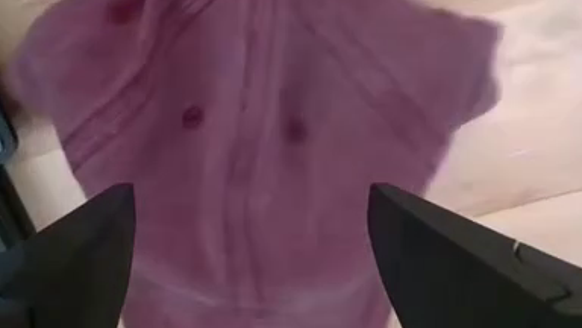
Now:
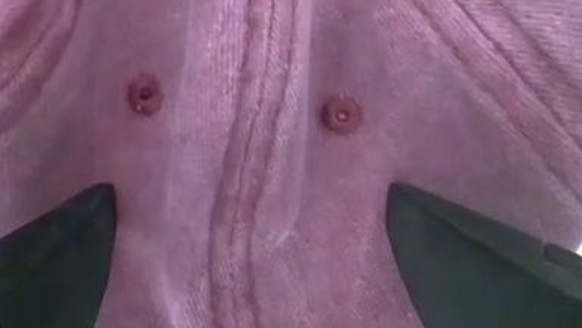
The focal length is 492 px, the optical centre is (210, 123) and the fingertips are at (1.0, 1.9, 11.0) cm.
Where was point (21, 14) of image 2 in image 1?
[137, 73]
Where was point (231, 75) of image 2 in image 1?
[237, 113]
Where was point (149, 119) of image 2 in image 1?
[194, 129]
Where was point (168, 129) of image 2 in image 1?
[204, 134]
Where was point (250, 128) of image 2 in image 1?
[247, 135]
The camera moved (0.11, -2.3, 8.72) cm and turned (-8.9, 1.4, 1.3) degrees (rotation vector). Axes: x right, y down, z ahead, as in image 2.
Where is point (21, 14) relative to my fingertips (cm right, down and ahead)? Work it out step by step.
In image 1: (137, 73)
Lens distortion: small
Without the rotation = (137, 73) rotated by (8.9, -1.4, -1.3) degrees = (120, -5)
Disparity in x = 120 − 21 = 99 px
Pixels from centre = 120 − 210 = -90 px
Depth = (focal length × move right − pixels from centre × move ahead) ÷ disparity = (492 × 0.11 − (-90) × 8.72) ÷ 99 = (54.12 − (-784.8)) ÷ 99 = 838.92 ÷ 99 = 8.5 cm
Right of the camera = (x − centre x) × depth ÷ focal length = (21 − 210) × 8.5 ÷ 492 = -3.3 cm
Down from the camera = (y − centre y) × depth ÷ focal length = (14 − 123) × 8.5 ÷ 492 = -1.9 cm
From the fingertips = (right, down, depth) − fingertips = (-3.3, -1.9, 8.5) − (1.0, 1.9, 11.0) = (-4.3, -3.8, -2.5) cm
Between the fingers? no
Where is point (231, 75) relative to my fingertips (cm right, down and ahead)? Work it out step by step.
In image 1: (237, 113)
Lens distortion: small
Without the rotation = (237, 113) rotated by (8.9, -1.4, -1.3) degrees = (224, 35)
Disparity in y = 35 − 75 = -40 px
Pixels from centre = 35 − 123 = -88 px
Depth = (focal length × move down − pixels from centre × move ahead) ÷ disparity = (492 × (-2.3) − (-88) × 8.72) ÷ (-40) = (-1131.6 − (-767.36)) ÷ (-40) = -364.24 ÷ (-40) = 9.1 cm
Right of the camera = (x − centre x) × depth ÷ focal length = (231 − 210) × 9.1 ÷ 492 = 0.4 cm
Down from the camera = (y − centre y) × depth ÷ focal length = (75 − 123) × 9.1 ÷ 492 = -0.9 cm
From the fingertips = (right, down, depth) − fingertips = (0.4, -0.9, 9.1) − (1.0, 1.9, 11.0) = (-0.6, -2.8, -1.9) cm
Between the fingers? no
